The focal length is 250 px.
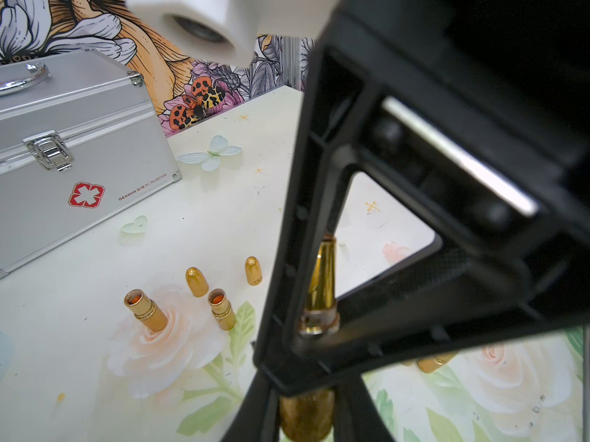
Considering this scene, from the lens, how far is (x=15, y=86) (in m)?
0.294

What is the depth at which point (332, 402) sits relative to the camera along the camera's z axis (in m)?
0.068

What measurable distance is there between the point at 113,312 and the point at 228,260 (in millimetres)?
136

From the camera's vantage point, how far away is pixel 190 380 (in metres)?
0.260

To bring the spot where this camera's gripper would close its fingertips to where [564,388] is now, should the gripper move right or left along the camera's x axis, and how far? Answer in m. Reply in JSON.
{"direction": "right", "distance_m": 0.274}

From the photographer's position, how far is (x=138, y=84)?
1.105ft

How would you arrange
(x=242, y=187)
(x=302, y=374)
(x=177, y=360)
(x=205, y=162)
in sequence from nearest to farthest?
(x=302, y=374), (x=177, y=360), (x=242, y=187), (x=205, y=162)

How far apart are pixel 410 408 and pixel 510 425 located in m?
0.093

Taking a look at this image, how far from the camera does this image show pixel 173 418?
0.792 feet

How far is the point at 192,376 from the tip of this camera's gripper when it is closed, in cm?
22.1

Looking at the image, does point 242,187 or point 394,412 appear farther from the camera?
point 242,187

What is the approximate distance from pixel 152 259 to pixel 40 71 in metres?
0.249

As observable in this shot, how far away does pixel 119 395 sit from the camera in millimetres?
254

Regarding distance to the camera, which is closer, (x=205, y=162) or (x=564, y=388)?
(x=564, y=388)

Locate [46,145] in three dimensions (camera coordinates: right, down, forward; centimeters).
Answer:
(-28.0, -8.0, 29.5)

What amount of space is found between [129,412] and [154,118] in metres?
0.337

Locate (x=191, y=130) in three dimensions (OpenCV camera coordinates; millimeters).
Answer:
(-228, -190, 562)

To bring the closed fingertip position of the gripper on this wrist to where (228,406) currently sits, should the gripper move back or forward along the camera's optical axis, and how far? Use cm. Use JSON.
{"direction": "forward", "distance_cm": 14.8}

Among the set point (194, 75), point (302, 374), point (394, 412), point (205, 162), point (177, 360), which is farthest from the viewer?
point (194, 75)

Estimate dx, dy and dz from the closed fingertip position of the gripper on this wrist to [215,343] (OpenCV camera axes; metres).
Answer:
(-0.092, 0.077, 0.184)

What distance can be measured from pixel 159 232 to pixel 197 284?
12.6 cm

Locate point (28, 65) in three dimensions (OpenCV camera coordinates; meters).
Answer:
(-0.328, -0.180, 0.320)

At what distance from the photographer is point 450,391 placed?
0.247 metres

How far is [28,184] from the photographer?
1.004 feet

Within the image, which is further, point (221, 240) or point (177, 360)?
point (221, 240)

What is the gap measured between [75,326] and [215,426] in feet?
0.638

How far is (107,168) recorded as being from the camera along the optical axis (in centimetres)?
35.9
